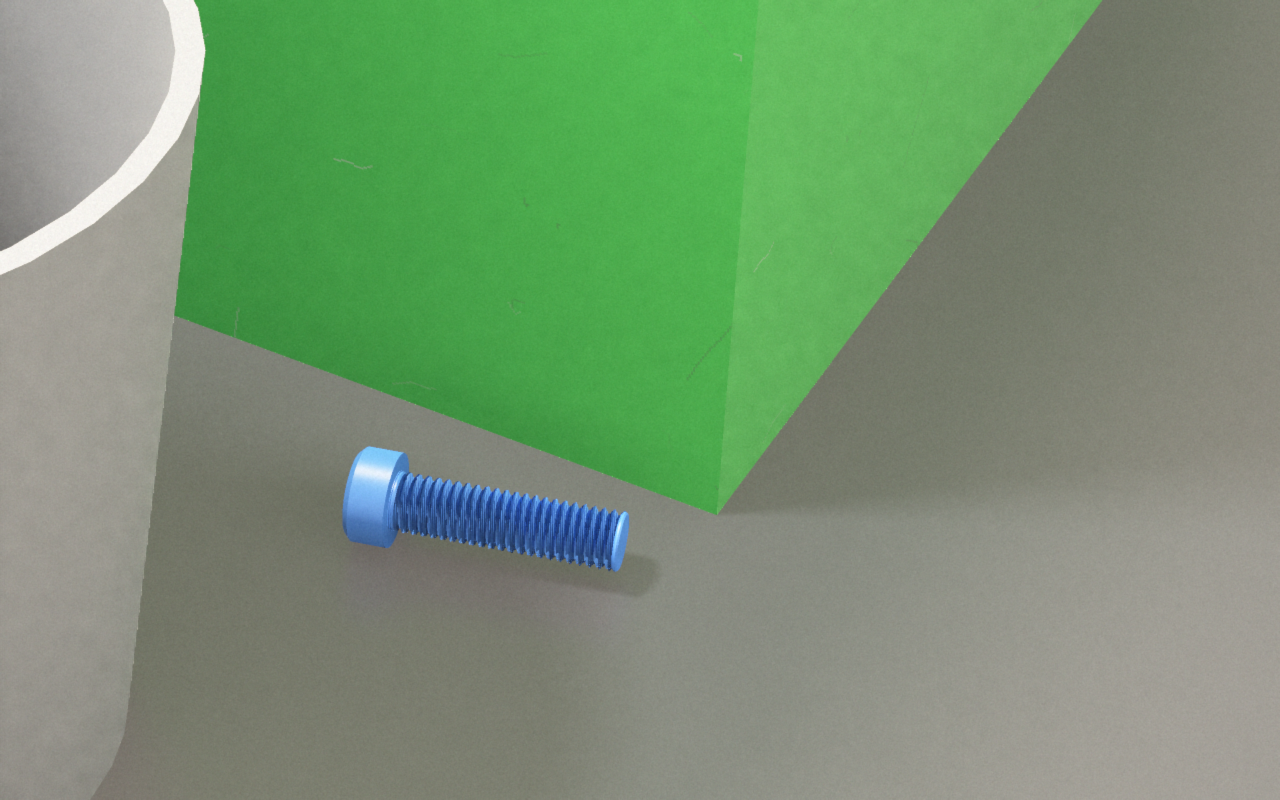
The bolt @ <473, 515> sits 14.7 inches from the camera.
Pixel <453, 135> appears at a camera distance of 14.7 inches.
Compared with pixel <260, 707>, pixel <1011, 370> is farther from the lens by 2.2 inches.
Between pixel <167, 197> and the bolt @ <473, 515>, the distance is 3.6 inches.
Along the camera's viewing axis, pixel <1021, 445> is 15.9 inches out.
